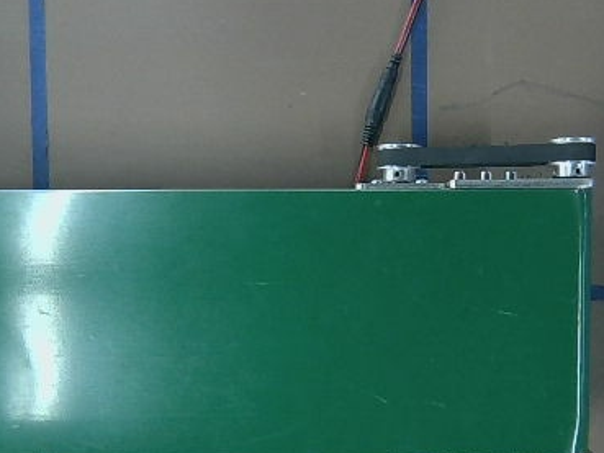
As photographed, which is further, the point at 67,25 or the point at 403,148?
the point at 67,25

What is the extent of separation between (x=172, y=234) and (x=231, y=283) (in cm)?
4.3

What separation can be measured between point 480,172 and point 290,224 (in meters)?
0.12

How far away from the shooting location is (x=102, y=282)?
43.4 centimetres

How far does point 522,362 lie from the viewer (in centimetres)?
41.1

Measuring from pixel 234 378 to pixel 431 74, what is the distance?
0.742ft

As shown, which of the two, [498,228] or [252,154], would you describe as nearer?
[498,228]

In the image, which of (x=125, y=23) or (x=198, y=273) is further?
(x=125, y=23)

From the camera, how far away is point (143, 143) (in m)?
0.50

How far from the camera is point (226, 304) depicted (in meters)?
0.43

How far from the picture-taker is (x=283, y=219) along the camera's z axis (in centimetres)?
42.4

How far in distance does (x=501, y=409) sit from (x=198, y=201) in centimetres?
20.5

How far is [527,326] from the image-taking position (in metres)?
0.41

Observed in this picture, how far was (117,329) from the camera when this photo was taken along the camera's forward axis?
433mm

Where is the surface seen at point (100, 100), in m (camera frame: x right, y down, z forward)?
(-0.127, -0.080, 0.501)

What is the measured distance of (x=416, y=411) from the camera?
415 mm

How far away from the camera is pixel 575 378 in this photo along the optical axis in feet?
1.34

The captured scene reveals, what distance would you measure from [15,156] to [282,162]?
171mm

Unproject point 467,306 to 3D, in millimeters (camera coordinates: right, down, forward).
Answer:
(92, 45, 415)

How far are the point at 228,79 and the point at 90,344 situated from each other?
0.608ft

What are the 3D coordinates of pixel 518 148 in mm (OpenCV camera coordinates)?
(120, -44, 418)
